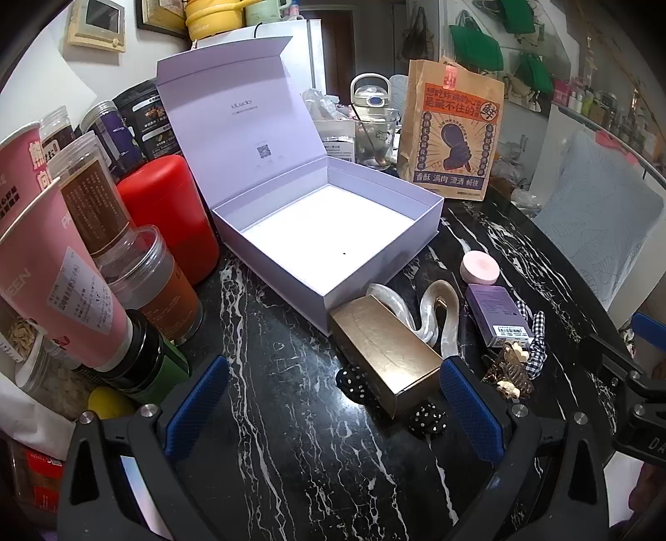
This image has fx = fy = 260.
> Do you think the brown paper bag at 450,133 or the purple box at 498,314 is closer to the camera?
The purple box
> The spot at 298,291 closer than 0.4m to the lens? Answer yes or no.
Yes
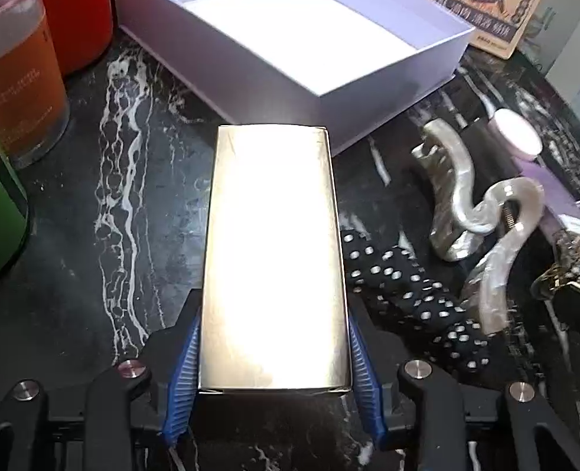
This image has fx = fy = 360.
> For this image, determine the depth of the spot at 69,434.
Roughly 0.064m
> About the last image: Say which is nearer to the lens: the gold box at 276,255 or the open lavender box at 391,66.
The gold box
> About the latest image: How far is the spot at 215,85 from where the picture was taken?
Roughly 0.198m
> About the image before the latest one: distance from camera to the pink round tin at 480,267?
Roughly 0.262m
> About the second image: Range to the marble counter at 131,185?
Roughly 0.176m
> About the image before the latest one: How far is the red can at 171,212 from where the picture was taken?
Roughly 0.222m
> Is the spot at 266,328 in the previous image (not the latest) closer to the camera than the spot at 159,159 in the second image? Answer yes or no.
No
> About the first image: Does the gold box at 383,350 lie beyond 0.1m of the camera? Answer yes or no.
Yes
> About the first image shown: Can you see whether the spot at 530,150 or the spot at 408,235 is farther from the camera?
The spot at 530,150
